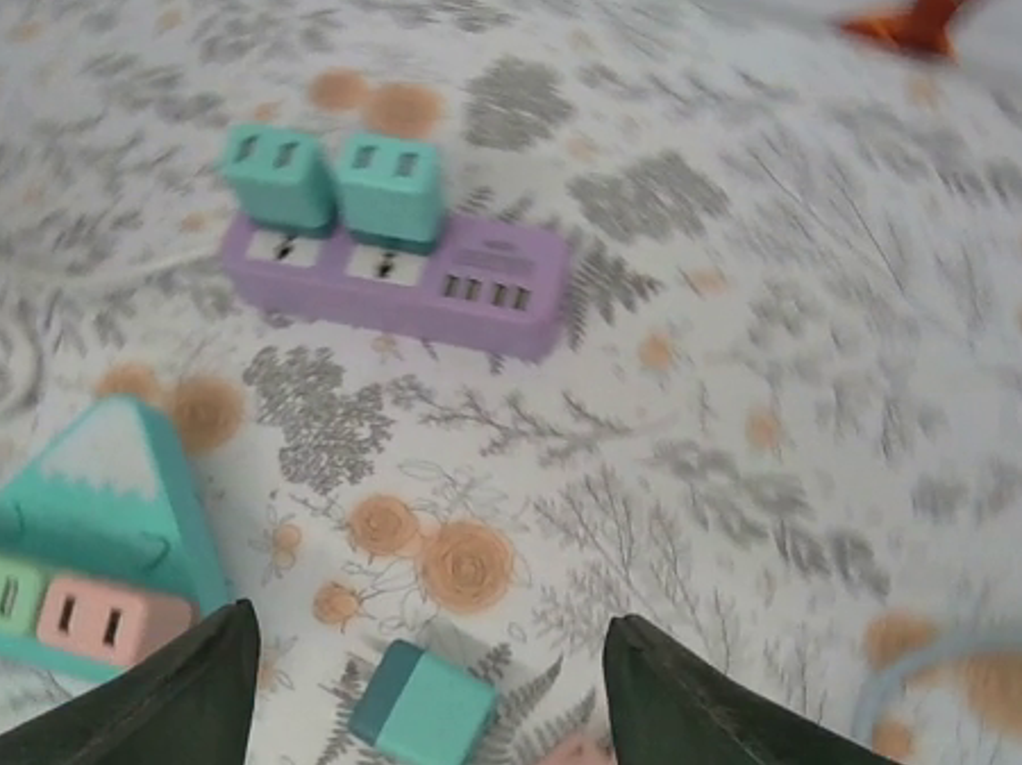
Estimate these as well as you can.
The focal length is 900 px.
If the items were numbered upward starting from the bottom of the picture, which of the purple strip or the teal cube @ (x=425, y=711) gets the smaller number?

the teal cube

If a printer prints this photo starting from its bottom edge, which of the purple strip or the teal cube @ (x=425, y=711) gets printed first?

the teal cube

